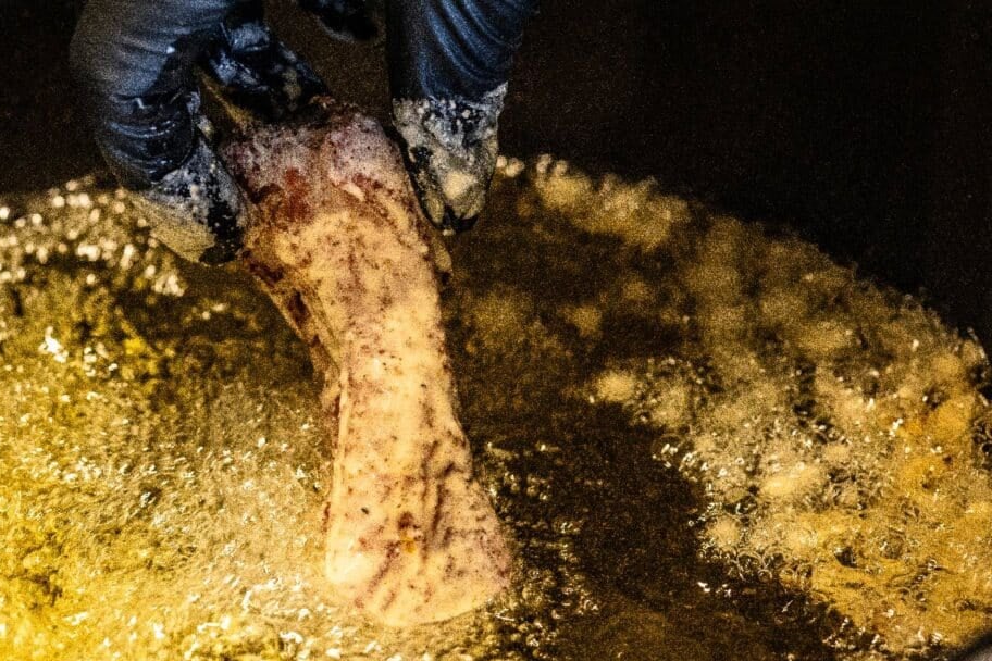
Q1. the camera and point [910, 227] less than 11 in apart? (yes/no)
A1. no

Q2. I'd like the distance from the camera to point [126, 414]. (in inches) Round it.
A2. 19 in

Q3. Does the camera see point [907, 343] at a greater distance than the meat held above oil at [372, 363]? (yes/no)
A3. yes

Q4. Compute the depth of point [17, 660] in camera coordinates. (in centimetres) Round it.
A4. 42 cm

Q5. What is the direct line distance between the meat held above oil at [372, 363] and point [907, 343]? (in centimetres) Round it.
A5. 15 cm

